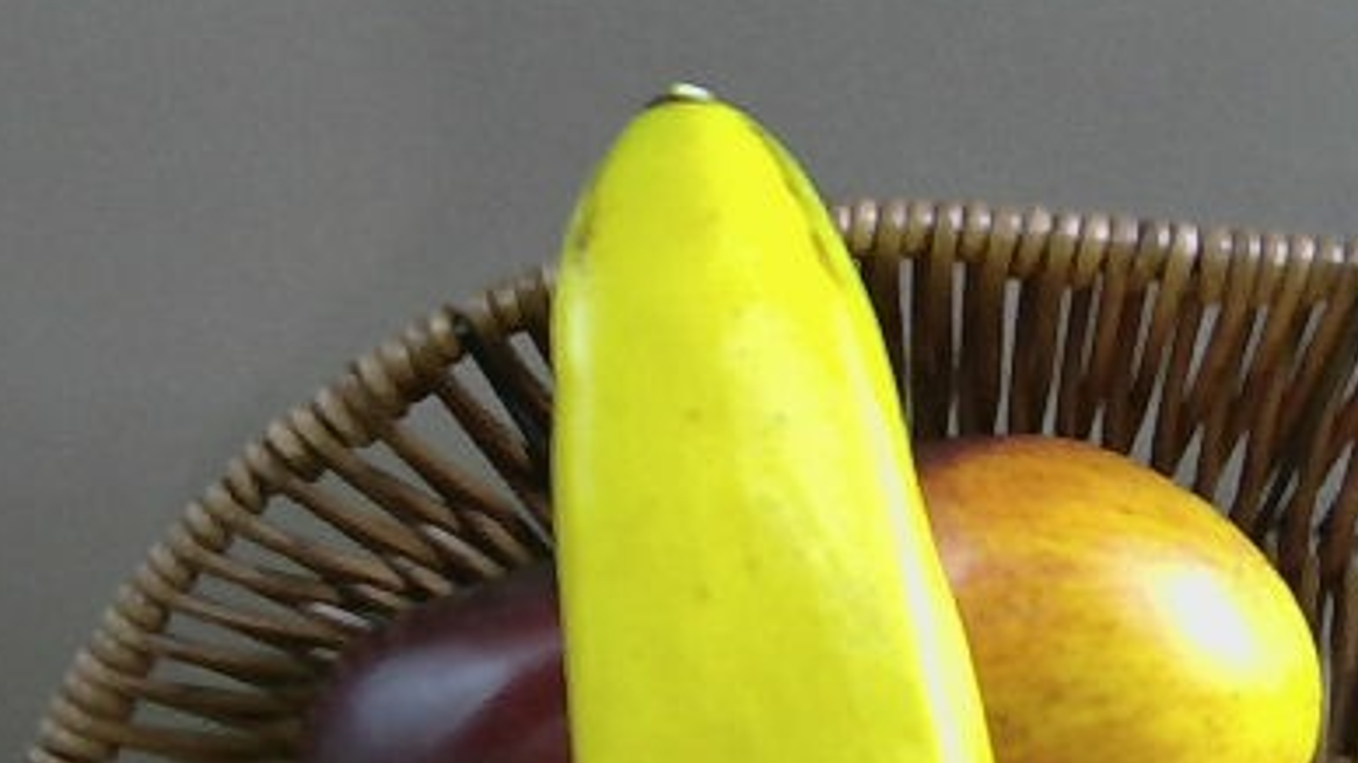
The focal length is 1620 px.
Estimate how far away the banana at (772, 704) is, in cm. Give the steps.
Actual span ≈ 3.6 cm
Edges: (575, 730), (971, 678)
Span in pixels = √((971 − 575)² + (730 − 678)²) = 399 px
Depth = focal length × actual span / span in pixels = 1620 × 3.6 / 399 = 14.6 cm
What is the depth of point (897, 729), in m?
0.136
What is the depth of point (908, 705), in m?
0.137
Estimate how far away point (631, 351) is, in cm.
15.1
